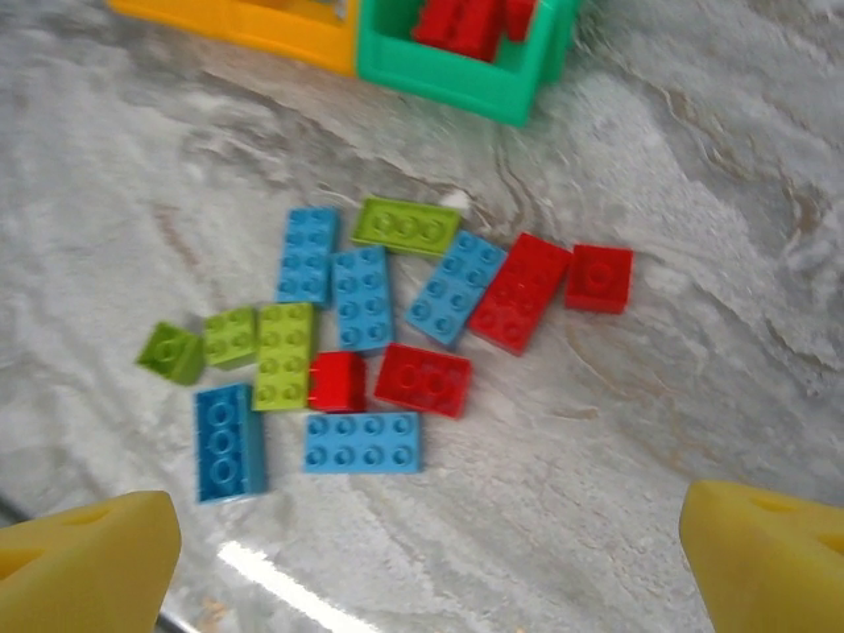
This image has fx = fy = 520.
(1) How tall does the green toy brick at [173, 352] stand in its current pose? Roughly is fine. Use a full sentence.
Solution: In this pose, the height of the green toy brick at [173, 352] is 24 mm.
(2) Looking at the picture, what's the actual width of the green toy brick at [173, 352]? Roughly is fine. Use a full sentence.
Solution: The green toy brick at [173, 352] is approximately 38 mm in width.
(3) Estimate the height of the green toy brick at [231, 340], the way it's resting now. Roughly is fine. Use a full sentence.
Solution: In this pose, the height of the green toy brick at [231, 340] is 22 mm.
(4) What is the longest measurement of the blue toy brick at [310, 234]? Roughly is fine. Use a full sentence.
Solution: In real life, the blue toy brick at [310, 234] is about 61 mm long.
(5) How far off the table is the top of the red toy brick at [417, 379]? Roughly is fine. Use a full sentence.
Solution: Measured up from the table, the highest point of the red toy brick at [417, 379] is at 23 mm.
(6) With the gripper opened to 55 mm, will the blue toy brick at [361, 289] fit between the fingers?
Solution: yes
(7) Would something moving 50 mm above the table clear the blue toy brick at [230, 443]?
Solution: yes
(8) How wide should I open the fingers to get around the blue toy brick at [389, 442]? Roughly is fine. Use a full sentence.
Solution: To fit around the blue toy brick at [389, 442], the fingers should spread 30 mm.
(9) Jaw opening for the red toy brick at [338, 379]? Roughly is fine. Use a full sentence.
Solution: The red toy brick at [338, 379] is roughly 30 mm across.
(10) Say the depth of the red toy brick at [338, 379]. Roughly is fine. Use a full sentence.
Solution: The red toy brick at [338, 379] appears at a camera distance of 278 mm.
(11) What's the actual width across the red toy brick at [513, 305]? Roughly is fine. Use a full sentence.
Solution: To fit around the red toy brick at [513, 305], the fingers should spread 32 mm.
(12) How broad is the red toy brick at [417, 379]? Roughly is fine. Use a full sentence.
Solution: A grasp on the red toy brick at [417, 379] requires a jaw opening of about 32 mm.
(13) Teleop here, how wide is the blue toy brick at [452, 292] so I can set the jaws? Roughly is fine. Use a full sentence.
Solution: Measured across, the blue toy brick at [452, 292] comes to 31 mm.
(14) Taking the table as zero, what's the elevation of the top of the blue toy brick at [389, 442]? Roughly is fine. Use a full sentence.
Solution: Measured up from the table, the highest point of the blue toy brick at [389, 442] is at 24 mm.
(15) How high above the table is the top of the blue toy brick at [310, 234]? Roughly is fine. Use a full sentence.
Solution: The top of the blue toy brick at [310, 234] is 22 mm above the table.
